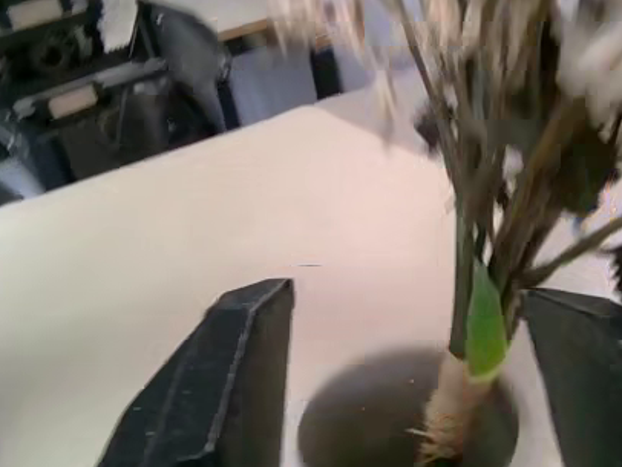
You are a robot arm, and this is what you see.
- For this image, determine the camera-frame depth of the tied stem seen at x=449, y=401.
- The tied stem seen at x=449, y=401 sits about 15.2 cm away.
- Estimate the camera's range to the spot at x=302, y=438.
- 26.1 cm from the camera.
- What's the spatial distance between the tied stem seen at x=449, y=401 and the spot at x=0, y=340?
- It comes to 40.2 cm.
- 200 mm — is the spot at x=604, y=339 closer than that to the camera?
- yes
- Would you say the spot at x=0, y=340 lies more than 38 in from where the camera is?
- no
